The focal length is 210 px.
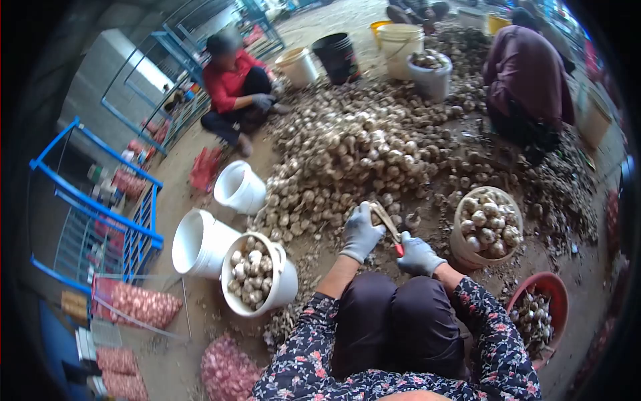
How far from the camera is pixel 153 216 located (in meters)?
1.747

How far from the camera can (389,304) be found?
343mm

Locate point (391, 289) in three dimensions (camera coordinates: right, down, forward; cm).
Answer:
(13.8, 16.0, 36.4)

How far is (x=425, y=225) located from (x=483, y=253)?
30.8 centimetres

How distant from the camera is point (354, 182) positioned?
2.940ft

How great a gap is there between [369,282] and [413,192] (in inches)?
23.09

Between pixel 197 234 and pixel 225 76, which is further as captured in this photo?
pixel 225 76

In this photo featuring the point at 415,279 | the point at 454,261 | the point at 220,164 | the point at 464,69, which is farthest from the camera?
the point at 220,164

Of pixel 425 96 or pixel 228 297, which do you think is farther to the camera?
pixel 425 96

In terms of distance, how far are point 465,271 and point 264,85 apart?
5.224ft

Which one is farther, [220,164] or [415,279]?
[220,164]

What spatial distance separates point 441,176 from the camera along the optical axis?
2.714 ft

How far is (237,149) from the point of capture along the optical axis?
5.043 ft

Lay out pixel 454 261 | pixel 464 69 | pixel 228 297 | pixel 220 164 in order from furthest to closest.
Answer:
pixel 220 164, pixel 464 69, pixel 228 297, pixel 454 261

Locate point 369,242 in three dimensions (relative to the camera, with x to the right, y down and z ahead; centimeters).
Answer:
(10.5, 7.6, 43.8)

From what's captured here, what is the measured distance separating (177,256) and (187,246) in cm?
9.5

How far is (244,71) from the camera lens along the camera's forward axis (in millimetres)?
1161

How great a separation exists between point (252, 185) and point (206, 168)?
973 millimetres

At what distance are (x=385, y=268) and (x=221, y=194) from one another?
0.929m

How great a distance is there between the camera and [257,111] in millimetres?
1572

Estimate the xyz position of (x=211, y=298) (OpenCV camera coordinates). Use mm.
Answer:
(-694, 575, 1073)

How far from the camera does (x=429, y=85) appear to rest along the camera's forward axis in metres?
0.877

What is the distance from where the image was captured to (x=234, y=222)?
48.10 inches
